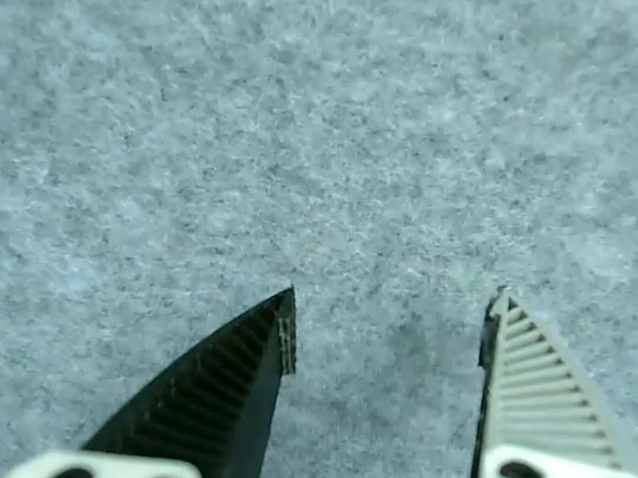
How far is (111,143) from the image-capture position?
0.417 ft

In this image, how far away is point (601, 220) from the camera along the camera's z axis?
0.13 m

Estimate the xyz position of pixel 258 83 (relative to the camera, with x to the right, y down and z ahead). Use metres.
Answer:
(-0.014, -0.035, 0.121)

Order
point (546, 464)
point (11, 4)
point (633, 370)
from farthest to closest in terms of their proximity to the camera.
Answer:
point (633, 370), point (11, 4), point (546, 464)

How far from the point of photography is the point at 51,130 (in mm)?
126

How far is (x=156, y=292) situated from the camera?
142 mm

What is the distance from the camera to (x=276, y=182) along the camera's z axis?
0.13 m

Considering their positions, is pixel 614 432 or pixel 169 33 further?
pixel 169 33

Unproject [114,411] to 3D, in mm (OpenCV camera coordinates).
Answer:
(-59, 50, 157)

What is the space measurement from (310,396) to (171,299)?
49 millimetres

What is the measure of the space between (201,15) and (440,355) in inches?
4.17

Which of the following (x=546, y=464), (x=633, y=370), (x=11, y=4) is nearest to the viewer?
(x=546, y=464)

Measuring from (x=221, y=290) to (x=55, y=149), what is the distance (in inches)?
2.08

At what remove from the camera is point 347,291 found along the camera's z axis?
0.14 meters

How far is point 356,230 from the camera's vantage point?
135mm

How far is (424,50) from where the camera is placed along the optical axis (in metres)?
0.12

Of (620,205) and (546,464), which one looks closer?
(546,464)

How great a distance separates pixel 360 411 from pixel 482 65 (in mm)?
100

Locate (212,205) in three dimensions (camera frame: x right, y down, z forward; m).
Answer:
(-0.026, -0.008, 0.133)

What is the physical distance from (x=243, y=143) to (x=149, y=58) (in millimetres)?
28

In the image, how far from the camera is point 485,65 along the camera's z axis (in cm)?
11.9

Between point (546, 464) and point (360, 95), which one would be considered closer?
point (546, 464)

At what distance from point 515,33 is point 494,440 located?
85 mm
